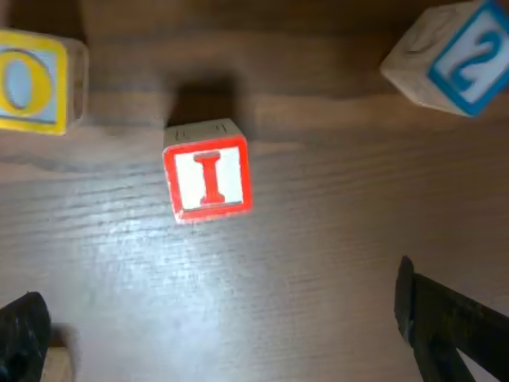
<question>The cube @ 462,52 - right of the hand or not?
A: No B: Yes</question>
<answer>B</answer>
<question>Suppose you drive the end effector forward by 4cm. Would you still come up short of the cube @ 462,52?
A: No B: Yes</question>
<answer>B</answer>
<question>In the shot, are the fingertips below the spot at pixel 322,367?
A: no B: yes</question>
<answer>A</answer>
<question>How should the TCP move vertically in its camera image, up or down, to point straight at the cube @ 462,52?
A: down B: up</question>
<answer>B</answer>
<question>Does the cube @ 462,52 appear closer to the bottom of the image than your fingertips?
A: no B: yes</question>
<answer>A</answer>
